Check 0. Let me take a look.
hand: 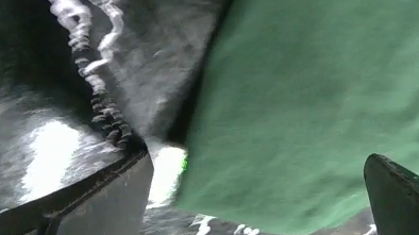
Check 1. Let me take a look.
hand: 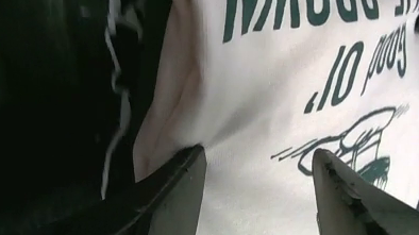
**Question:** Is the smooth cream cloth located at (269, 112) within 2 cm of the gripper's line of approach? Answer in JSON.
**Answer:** {"result": true}

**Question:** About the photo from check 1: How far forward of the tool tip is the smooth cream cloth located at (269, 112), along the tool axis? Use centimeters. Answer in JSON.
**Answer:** {"result_cm": 1.7}

